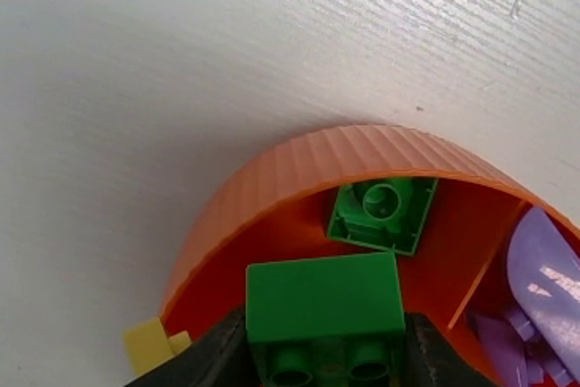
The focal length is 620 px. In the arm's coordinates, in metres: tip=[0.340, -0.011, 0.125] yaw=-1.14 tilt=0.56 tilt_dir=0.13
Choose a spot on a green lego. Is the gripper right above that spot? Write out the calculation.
Green lego: at (325, 318)
Going straight down, the gripper lands at: (331, 322)
Error right in the image ≈ -0.004 m
Error up in the image ≈ 0.011 m
Image right, in the arm's axes = (cos(yaw), sin(yaw)) = (cos(-1.14), sin(-1.14)) = (0.418, -0.909)
Image up, in the arm's axes = (-sin(yaw), cos(yaw)) = (0.909, 0.418)
Move = error right * image right + error up * image up = -0.004 * (0.418, -0.909) + 0.011 * (0.909, 0.418) = (0.008, 0.008) m
New position = tip + move = (0.340, -0.011) + (0.008, 0.008) = (0.348, -0.003) m
Length of the move = sqrt(0.008^2 + 0.008^2) = 0.011 m
Lined up (within 0.02 m)? 0.011 < 0.02, so yes
